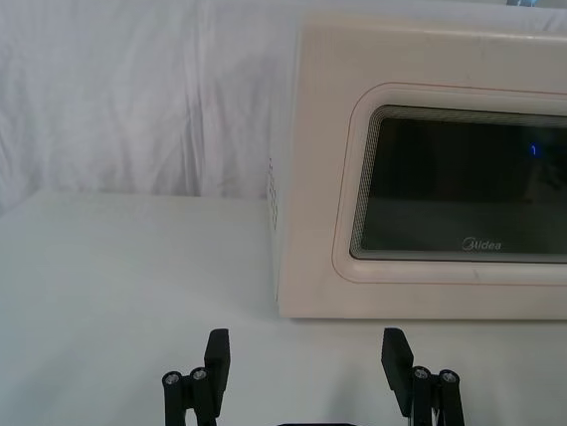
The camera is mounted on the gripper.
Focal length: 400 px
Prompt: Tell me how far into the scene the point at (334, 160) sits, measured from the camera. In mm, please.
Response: about 272mm

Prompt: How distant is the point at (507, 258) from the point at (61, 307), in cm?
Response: about 39.6cm

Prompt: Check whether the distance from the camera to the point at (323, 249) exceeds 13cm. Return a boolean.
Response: true

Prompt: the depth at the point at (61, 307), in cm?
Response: about 35.6cm

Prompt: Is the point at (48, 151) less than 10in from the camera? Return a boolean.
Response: false

